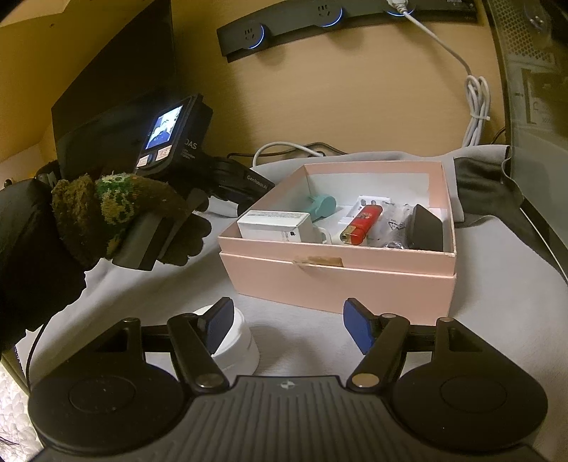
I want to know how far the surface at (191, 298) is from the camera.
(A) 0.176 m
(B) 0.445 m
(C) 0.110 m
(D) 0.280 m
(D)
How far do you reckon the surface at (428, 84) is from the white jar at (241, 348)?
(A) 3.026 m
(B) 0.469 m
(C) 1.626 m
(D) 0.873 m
(B)
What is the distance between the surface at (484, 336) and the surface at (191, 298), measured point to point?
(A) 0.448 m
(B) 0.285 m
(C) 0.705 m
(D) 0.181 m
(B)
